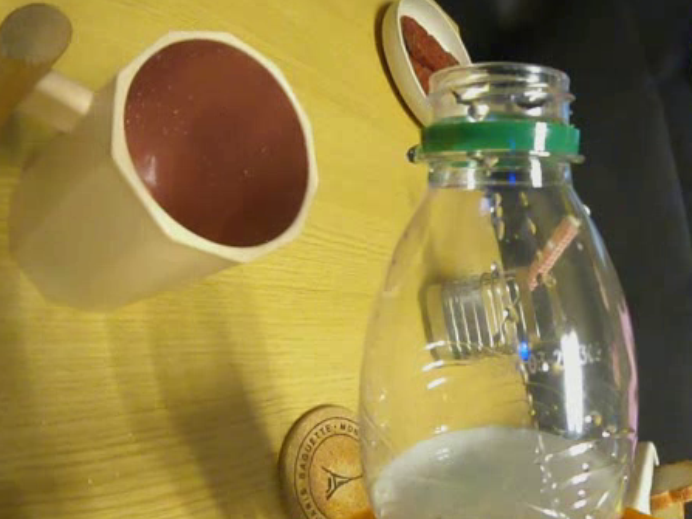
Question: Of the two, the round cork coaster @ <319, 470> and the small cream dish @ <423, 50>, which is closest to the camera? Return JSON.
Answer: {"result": "round cork coaster"}

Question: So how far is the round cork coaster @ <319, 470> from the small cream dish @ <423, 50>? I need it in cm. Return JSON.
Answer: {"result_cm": 53.5}

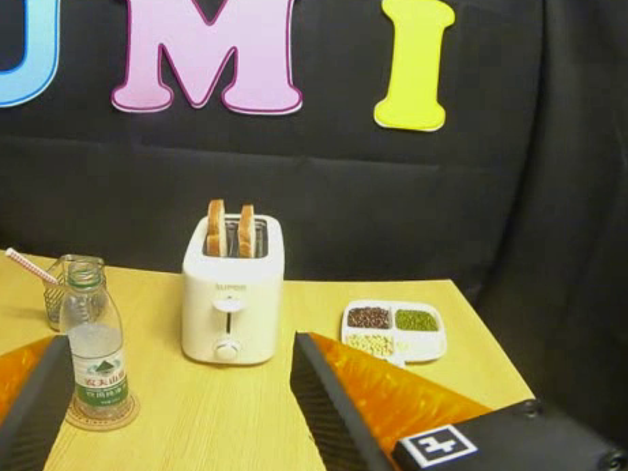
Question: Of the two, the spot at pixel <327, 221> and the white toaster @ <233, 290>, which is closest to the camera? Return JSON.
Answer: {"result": "white toaster @ <233, 290>"}

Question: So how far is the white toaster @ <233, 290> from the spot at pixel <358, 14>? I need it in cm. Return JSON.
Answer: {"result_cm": 58.8}

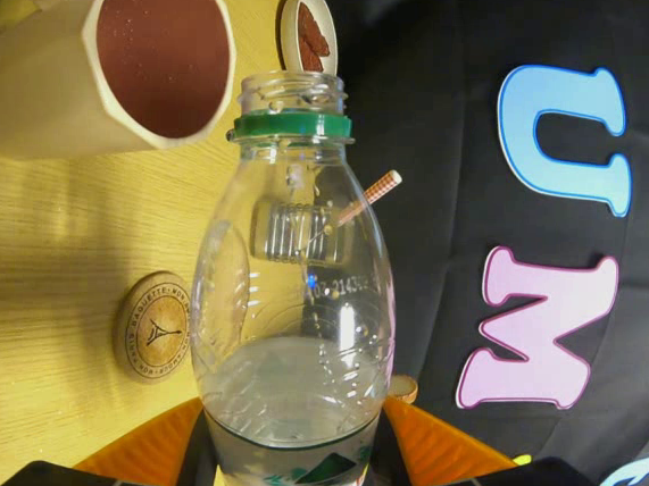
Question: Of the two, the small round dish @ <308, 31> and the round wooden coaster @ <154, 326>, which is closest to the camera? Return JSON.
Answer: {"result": "round wooden coaster"}

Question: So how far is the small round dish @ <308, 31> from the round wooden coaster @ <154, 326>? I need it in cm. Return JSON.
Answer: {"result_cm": 52.3}

